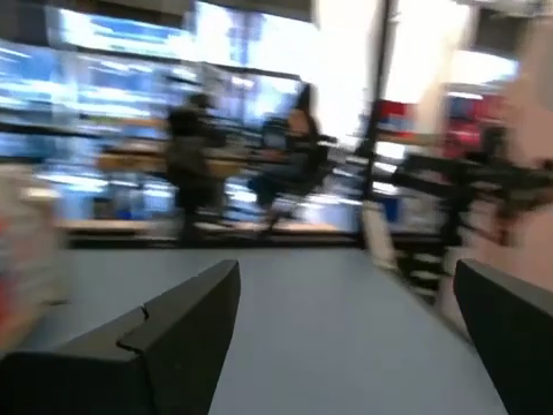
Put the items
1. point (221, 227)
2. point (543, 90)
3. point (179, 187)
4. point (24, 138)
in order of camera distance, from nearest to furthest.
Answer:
1. point (179, 187)
2. point (221, 227)
3. point (543, 90)
4. point (24, 138)

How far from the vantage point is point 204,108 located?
2.080 ft

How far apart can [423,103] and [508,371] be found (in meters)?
4.358

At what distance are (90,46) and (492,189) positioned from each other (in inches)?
151.77

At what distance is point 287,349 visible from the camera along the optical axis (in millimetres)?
428

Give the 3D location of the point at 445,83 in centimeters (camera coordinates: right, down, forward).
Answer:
(183.7, -134.9, 389.7)

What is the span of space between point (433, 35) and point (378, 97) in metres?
3.716

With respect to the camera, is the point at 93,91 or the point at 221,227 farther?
the point at 93,91

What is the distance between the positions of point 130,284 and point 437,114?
13.487ft

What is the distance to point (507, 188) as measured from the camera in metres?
0.773

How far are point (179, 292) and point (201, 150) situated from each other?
524 mm

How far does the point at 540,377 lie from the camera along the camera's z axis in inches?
2.64

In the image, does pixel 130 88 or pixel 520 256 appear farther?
pixel 130 88

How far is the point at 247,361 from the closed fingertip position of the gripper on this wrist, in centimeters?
33.3

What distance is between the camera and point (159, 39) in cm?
366.2

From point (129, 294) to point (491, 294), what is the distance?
52.9cm

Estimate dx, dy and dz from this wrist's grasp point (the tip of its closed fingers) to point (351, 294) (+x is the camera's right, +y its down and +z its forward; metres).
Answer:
(0.100, 0.119, 0.477)

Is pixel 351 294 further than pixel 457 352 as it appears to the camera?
Yes

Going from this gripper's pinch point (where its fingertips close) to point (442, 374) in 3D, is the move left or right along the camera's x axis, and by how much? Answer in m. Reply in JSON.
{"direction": "right", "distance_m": 0.164}

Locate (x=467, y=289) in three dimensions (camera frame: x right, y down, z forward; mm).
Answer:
(51, 22, 94)

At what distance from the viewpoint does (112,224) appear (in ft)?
2.661

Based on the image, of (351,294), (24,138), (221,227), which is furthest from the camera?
(24,138)

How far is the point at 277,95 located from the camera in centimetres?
383.5

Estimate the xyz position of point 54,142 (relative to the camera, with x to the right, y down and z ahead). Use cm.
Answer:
(-207.9, -61.3, 370.9)

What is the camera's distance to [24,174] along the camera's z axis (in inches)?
16.54

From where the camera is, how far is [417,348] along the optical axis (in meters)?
0.443

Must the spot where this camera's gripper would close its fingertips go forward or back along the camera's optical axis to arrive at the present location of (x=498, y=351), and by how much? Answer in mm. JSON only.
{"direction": "back", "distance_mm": 27}
